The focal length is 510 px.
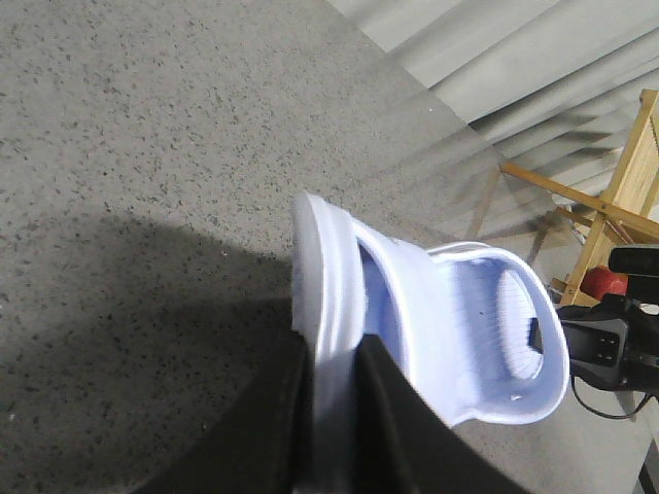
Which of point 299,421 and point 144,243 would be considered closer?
point 299,421

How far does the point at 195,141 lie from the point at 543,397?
250 millimetres

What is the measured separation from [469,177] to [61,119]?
24.63 inches

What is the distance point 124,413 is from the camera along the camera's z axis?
0.636 ft

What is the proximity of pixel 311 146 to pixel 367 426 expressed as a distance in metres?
0.321

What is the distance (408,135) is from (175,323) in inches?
17.06

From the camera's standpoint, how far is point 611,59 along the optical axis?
789 millimetres

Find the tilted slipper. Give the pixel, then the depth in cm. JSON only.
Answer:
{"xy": [330, 279], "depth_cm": 10.8}

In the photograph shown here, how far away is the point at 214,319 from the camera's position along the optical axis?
0.248m

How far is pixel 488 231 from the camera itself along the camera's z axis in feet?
2.407

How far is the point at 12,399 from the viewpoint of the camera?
0.544 ft

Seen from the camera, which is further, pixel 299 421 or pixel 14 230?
pixel 14 230

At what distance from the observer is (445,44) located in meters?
0.673

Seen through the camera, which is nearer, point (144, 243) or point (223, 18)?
point (144, 243)

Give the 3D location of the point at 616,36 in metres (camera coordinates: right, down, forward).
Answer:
(0.409, -0.272, 0.733)

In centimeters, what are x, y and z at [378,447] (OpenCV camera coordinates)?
(0.7, 3.4, 7.8)

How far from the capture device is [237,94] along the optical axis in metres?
0.339

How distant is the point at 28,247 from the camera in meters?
0.188
